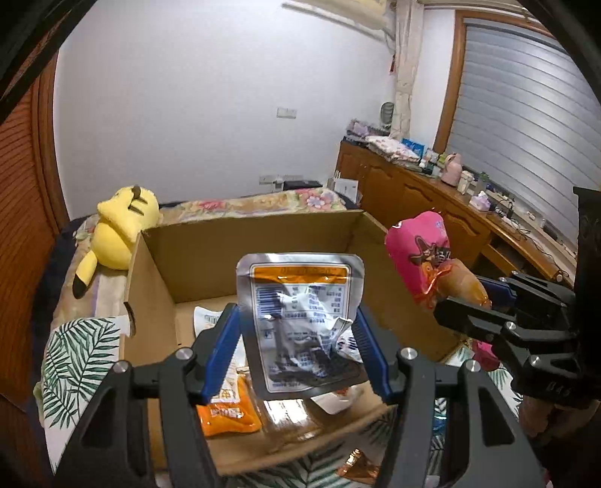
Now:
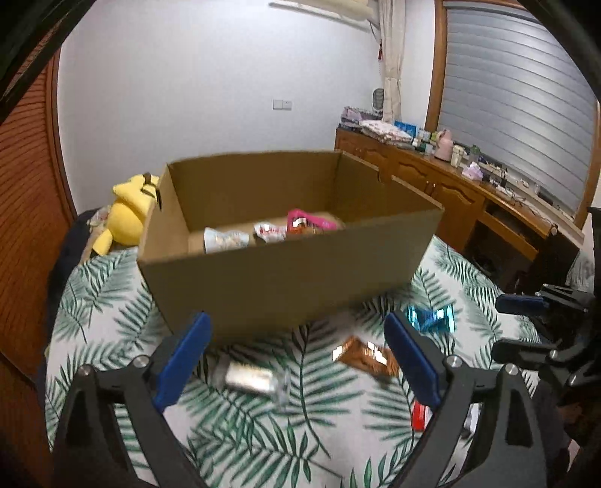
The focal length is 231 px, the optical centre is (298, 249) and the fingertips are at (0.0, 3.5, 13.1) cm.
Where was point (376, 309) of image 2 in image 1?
[384, 421]
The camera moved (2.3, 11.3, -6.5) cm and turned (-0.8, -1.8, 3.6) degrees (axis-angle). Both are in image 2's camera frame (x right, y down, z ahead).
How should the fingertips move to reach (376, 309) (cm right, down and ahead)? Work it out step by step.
Same point in image 1: (384, 421)
Lens distortion: too large to triangulate
Depth ≈ 26.7 cm
Right of the camera ≈ 9.6 cm
Down from the camera ≈ 7.5 cm
Offset = (right, down, depth) − fingertips = (9.6, 7.5, 26.7) − (0.0, 3.5, 13.1) = (9.6, 4.0, 13.6) cm
Between the fingers? no
